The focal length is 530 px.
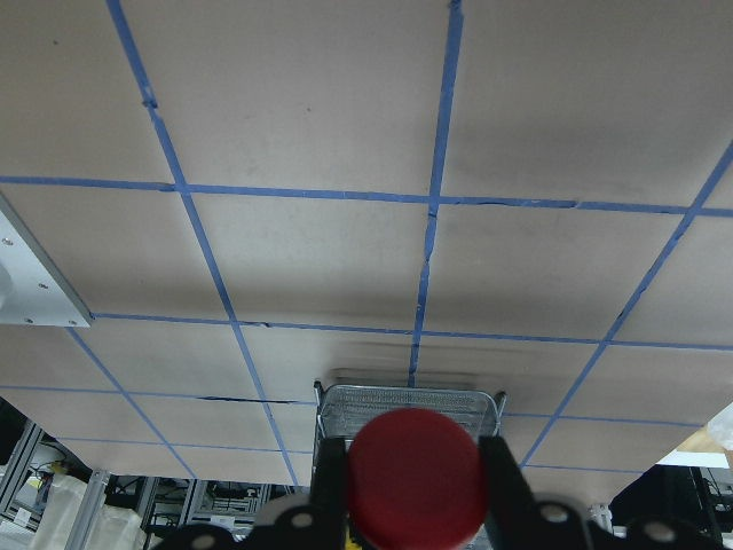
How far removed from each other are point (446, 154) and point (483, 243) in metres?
0.124

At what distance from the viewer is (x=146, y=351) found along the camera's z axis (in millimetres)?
773

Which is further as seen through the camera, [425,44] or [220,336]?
[220,336]

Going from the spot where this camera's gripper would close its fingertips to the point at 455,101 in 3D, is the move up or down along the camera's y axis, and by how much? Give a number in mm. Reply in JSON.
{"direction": "up", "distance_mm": 193}

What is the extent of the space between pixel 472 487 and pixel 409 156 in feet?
1.186

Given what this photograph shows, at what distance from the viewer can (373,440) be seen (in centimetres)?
13.8

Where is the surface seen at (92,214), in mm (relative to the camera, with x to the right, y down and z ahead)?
(-287, -61, 544)

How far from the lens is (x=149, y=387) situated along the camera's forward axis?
871mm

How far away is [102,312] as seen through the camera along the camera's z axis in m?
0.692

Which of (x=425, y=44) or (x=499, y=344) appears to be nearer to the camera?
(x=425, y=44)

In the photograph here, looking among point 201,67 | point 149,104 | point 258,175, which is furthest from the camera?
point 258,175

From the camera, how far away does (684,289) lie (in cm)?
57.9

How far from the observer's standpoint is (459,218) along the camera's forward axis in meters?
0.515

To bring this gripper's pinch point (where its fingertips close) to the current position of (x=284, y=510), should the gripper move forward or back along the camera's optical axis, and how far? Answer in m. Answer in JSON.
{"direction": "back", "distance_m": 0.046}

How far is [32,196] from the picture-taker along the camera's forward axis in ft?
1.730

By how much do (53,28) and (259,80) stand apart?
151mm

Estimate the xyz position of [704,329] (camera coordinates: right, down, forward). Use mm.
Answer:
(402, 67, 637)

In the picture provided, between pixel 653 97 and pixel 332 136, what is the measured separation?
251mm

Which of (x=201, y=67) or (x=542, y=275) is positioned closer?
(x=201, y=67)

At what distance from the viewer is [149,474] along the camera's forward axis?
4.162ft

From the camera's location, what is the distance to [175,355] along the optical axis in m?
0.777

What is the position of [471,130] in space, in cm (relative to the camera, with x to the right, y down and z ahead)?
(8.1, -11.8, 43.3)

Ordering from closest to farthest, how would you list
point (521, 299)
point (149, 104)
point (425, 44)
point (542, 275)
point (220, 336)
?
point (425, 44) < point (149, 104) < point (542, 275) < point (521, 299) < point (220, 336)

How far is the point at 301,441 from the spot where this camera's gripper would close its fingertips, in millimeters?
919

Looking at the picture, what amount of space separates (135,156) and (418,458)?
1.437ft

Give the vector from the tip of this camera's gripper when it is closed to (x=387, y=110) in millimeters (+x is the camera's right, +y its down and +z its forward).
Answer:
(1, -189, 263)

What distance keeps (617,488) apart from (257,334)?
2.887ft
